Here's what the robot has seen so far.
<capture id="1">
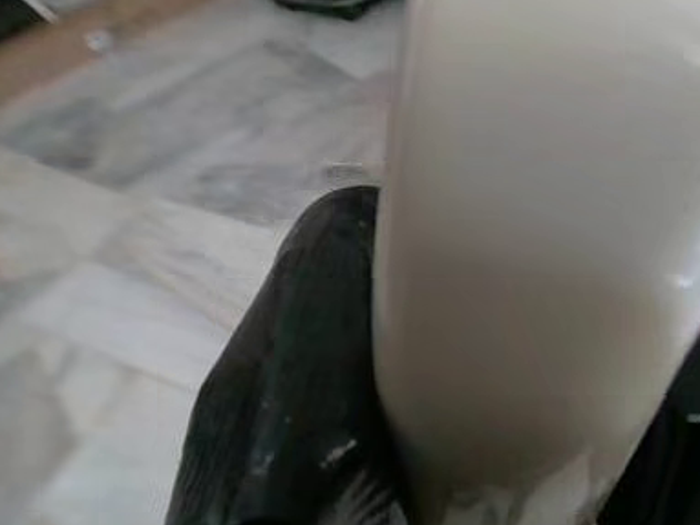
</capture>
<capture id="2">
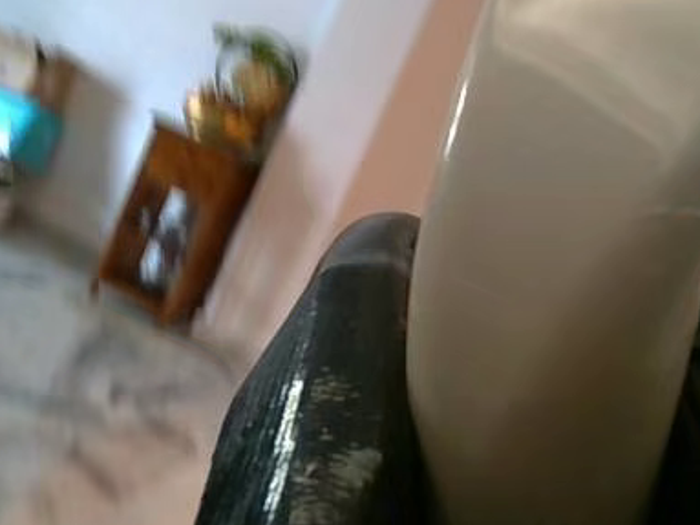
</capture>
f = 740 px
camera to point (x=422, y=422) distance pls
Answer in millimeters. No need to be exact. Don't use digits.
sixty-one millimetres
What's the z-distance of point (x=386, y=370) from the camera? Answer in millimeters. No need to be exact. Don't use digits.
sixty-two millimetres
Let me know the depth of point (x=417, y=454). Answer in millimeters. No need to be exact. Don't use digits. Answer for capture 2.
sixty millimetres
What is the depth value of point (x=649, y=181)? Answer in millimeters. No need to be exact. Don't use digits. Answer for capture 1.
seventy-five millimetres
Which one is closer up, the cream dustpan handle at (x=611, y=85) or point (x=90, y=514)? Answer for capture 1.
the cream dustpan handle at (x=611, y=85)
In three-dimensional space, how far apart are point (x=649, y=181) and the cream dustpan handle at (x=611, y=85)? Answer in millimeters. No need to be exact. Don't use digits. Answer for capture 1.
eleven millimetres
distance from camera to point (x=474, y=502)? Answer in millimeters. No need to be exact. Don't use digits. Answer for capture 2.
sixty millimetres
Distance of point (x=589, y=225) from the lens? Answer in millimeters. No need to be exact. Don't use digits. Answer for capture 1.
seventy-nine millimetres
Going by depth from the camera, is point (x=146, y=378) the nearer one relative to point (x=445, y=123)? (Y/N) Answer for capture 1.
N
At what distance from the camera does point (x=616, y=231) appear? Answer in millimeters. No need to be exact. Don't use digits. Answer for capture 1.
seventy-eight millimetres
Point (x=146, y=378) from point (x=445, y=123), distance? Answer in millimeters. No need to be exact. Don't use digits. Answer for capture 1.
nine hundred ninety-one millimetres
